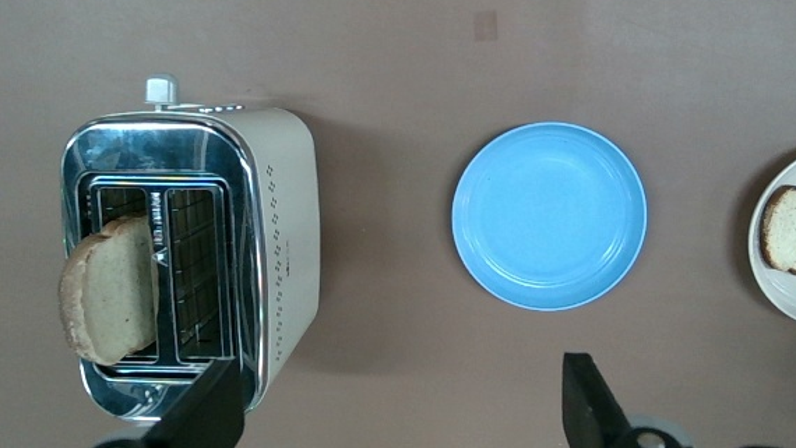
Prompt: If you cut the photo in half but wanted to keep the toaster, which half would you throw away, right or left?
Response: right

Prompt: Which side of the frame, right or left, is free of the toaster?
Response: right

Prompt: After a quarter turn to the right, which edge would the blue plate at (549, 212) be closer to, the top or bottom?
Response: bottom

